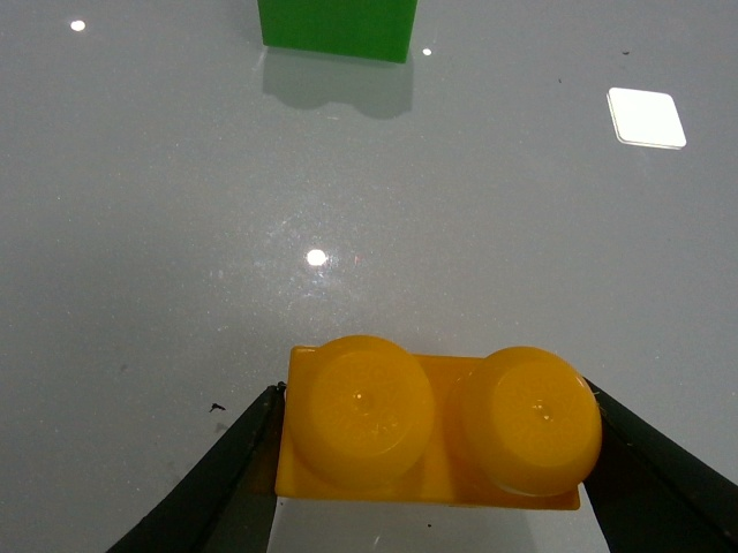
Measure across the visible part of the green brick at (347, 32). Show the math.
Physical size: about 6.2 cm
Edge pixels: (262, 32), (411, 32)
Apparent size = 411 - 262 = 149 px
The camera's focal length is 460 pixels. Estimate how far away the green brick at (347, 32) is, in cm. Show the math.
Depth = focal length * physical size / apparent size = 460 * 6.2 / 149 = 19.1 cm
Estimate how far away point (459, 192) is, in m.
0.177
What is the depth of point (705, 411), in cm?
14.8
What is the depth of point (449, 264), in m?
0.163
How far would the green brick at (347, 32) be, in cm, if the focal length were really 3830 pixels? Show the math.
Depth = focal length * physical size / apparent size = 3830 * 6.2 / 149 = 159.4 cm
